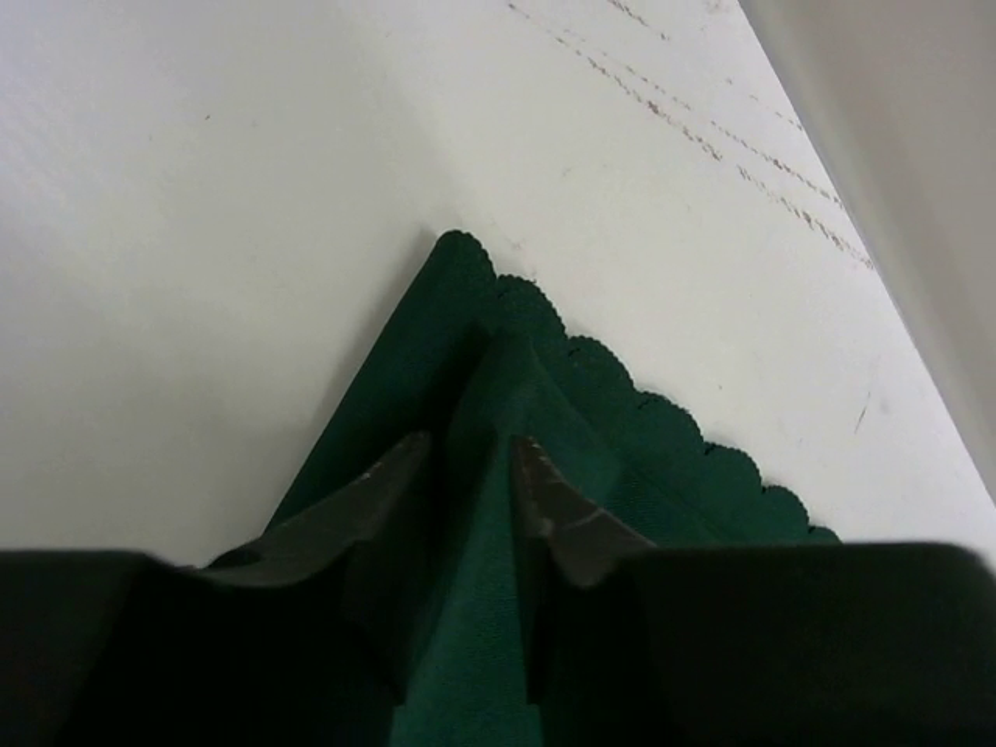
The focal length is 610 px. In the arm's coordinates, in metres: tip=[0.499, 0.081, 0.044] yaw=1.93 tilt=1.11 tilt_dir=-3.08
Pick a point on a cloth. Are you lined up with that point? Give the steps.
Cloth: at (475, 364)
Where the gripper would land, going straight down: (455, 449)
Offset right in the image ≈ 0.008 m
Offset up in the image ≈ 0.025 m
Image right, in the arm's axes = (cos(yaw), sin(yaw)) = (cos(1.93), sin(1.93)) = (-0.352, 0.936)
Image up, in the arm's axes = (-sin(yaw), cos(yaw)) = (-0.936, -0.352)
Move = offset right · image right + offset up · image up = 0.008 · (-0.352, 0.936) + 0.025 · (-0.936, -0.352) = (-0.026, -0.001) m
New position = tip + move = (0.499, 0.081) + (-0.026, -0.001) = (0.473, 0.080) m
Distance to move = √((-0.026)² + (-0.001)²) = 0.026 m
Lined up (within 0.02 m)? 0.026 ≥ 0.02, so no
